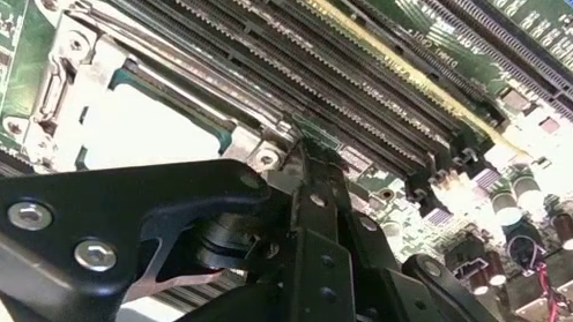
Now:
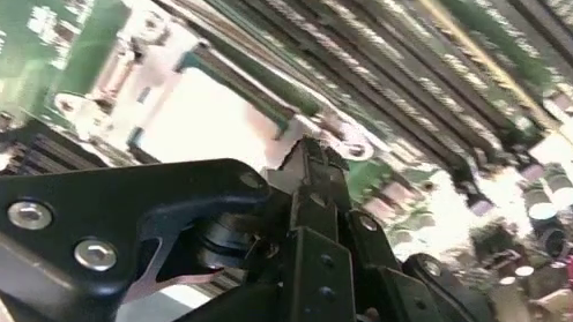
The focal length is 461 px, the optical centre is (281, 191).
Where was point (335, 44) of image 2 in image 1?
[266, 52]
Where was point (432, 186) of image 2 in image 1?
[391, 194]
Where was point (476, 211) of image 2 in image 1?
[433, 220]
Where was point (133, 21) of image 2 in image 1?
[61, 41]
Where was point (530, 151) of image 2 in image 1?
[484, 154]
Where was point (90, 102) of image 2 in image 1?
[34, 124]
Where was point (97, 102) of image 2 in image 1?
[40, 123]
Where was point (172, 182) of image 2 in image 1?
on the gripper
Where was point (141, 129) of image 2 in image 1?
[85, 149]
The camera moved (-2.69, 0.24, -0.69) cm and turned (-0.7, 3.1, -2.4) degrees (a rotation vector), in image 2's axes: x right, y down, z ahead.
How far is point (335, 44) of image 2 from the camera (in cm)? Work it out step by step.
In image 1: (266, 52)
Lens distortion: small
Corrected for the turn = (266, 52) rotated by (0.7, -3.1, 2.4) degrees = (247, 44)
Shift in x = 247 - 335 = -88 px
Pixels from centre = 247 - 281 = -34 px
Depth = (focal length * move right - pixels from centre * move ahead) / shift = (461 * (-2.69) - (-34) * (-0.69)) / (-88) = (-1240.09 - 23.46) / (-88) = -1263.55 / (-88) = 14.4 cm
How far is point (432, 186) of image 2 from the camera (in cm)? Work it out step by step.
In image 1: (391, 194)
Lens distortion: small
Corrected for the turn = (391, 194) rotated by (0.7, -3.1, 2.4) degrees = (365, 192)
Shift in x = 365 - 432 = -67 px
Pixels from centre = 365 - 281 = 84 px
Depth = (focal length * move right - pixels from centre * move ahead) / shift = (461 * (-2.69) - 84 * (-0.69)) / (-67) = (-1240.09 - (-57.96)) / (-67) = -1182.13 / (-67) = 17.6 cm
